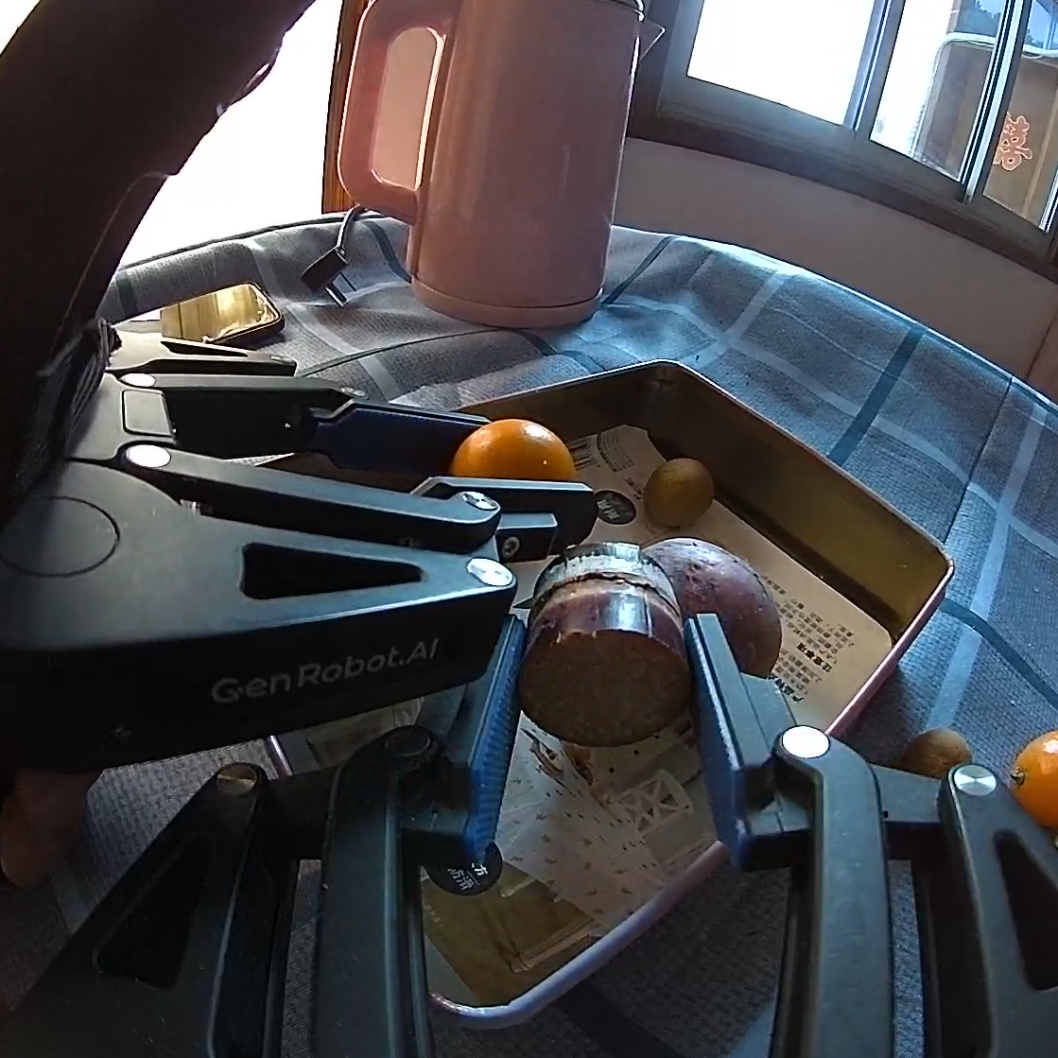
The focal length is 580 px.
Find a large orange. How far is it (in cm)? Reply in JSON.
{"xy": [516, 449], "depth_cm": 15.2}
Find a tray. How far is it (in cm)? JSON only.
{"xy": [800, 500], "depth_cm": 22.2}
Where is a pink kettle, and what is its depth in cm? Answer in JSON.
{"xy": [527, 108], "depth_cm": 29.3}
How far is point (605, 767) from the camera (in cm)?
14.5
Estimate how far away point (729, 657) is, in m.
0.100
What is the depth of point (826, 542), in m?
0.219
